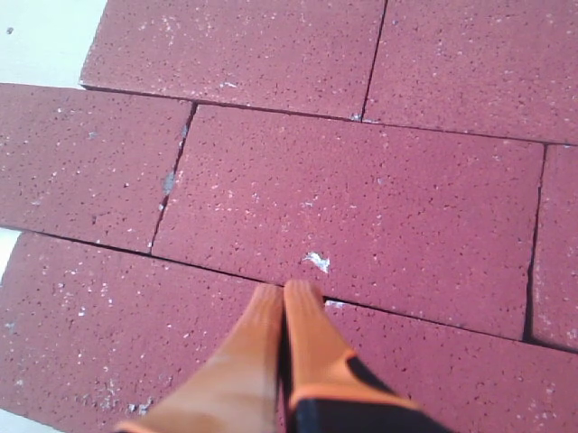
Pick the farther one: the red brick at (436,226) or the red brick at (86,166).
the red brick at (86,166)
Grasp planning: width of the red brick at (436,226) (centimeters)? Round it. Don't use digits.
eleven centimetres
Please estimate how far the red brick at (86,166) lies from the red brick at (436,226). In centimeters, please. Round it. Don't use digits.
twenty-six centimetres
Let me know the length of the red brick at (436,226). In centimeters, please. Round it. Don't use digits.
twenty-three centimetres
